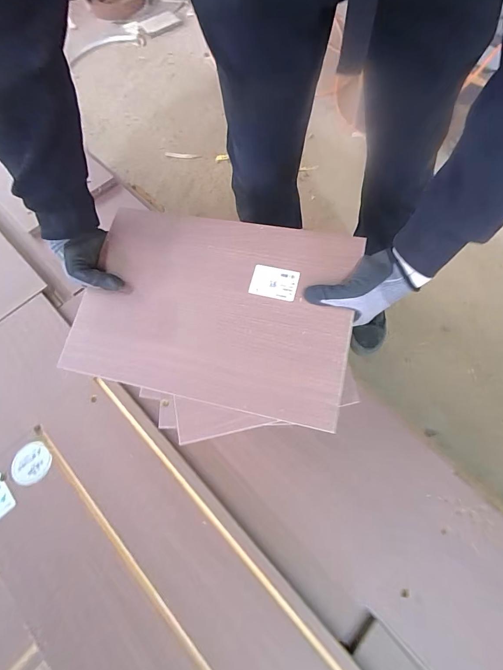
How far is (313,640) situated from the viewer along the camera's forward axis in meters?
0.509

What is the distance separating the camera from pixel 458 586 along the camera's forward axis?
516 mm

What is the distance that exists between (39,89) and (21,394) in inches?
19.44

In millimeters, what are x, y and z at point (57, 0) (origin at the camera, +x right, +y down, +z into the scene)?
(-177, -312, 301)

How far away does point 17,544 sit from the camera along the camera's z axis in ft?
1.855

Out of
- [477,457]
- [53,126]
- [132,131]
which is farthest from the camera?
[132,131]

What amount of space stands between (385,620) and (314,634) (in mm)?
100

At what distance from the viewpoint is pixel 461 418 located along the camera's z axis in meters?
0.860

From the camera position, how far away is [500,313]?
95.8 centimetres

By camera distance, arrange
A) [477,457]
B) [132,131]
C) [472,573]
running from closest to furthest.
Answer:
[472,573] → [477,457] → [132,131]

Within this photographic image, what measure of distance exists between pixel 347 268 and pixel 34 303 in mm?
632

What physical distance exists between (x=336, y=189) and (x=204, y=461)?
0.975m

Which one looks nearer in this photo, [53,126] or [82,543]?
[53,126]

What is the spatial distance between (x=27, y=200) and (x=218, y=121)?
1.182 m

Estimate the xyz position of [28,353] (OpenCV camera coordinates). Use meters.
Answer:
(-0.407, 0.022, 0.701)

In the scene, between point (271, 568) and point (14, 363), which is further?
point (14, 363)

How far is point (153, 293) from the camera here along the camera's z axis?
19.67 inches

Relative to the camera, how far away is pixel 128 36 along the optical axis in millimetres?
1635

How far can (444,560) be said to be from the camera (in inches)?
21.07

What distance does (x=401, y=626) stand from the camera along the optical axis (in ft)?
1.675

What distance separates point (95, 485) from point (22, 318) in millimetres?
370

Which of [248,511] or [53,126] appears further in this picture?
[248,511]

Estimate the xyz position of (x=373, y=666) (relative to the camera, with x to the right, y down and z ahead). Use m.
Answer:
(0.164, 0.420, 0.499)
